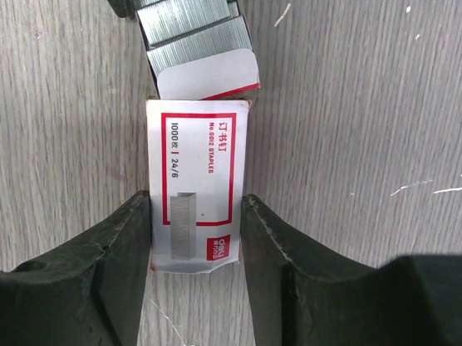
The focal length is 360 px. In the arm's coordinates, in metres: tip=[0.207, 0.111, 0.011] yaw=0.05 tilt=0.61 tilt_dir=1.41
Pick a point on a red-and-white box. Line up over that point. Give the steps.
Red-and-white box: at (197, 129)
Going straight down, the gripper lands at: (194, 201)
Offset right in the image ~ -0.001 m
Offset up in the image ~ 0.034 m
Image right, in the arm's axes = (cos(yaw), sin(yaw)) = (cos(0.05), sin(0.05)) = (0.999, 0.050)
Image up, in the arm's axes = (-sin(yaw), cos(yaw)) = (-0.050, 0.999)
Move = offset right * image right + offset up * image up = -0.001 * (0.999, 0.050) + 0.034 * (-0.050, 0.999) = (-0.003, 0.034) m
Goal = tip + move = (0.207, 0.111) + (-0.003, 0.034) = (0.204, 0.145) m
Distance to move = sqrt((-0.003)**2 + 0.034**2) = 0.034 m
Lined up before the move (within 0.02 m)? 0.034 >= 0.02, so no
